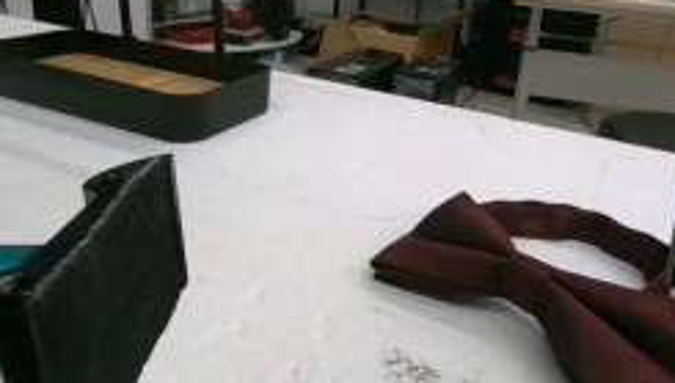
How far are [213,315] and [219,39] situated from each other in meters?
0.273

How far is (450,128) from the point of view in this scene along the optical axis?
1.346ft

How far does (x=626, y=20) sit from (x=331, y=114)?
2.118 m

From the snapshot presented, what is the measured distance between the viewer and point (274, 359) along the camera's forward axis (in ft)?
0.638

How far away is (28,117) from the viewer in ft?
1.253

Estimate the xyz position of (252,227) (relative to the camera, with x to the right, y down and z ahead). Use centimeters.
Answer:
(-3.8, 1.6, 27.1)

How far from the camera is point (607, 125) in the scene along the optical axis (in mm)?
1194

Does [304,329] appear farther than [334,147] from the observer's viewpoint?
No

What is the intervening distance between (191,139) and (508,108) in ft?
8.039

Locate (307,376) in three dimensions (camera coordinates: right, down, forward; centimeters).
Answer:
(-0.9, 5.7, 18.8)

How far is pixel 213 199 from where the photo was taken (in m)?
0.293

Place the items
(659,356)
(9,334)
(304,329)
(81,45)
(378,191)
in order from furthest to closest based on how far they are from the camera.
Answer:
(81,45), (378,191), (304,329), (659,356), (9,334)

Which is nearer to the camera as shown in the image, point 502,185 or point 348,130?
point 502,185

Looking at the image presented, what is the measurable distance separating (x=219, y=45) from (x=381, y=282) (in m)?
0.267

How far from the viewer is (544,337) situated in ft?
0.688

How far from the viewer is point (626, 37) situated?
2.163m

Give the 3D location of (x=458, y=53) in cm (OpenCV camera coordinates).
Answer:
(58.8, -66.7, 284.9)

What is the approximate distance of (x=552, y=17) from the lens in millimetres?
2505

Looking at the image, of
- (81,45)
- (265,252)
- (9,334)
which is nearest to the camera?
(9,334)

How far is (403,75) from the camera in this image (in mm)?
1817

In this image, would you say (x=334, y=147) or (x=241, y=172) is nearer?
(x=241, y=172)

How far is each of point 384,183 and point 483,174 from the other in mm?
61
